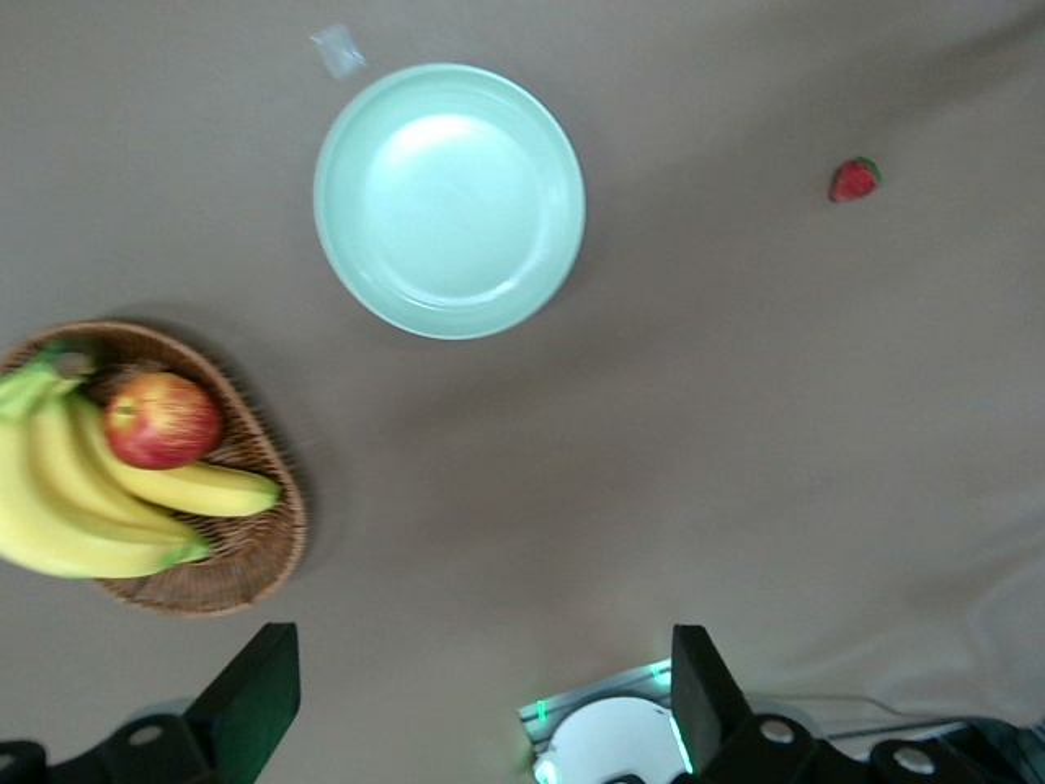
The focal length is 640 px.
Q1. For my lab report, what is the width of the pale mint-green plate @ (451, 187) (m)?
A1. 0.20 meters

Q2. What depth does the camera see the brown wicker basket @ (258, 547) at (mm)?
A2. 569 millimeters

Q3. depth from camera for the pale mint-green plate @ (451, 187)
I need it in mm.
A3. 483 millimeters

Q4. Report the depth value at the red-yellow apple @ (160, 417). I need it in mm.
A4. 463 millimeters

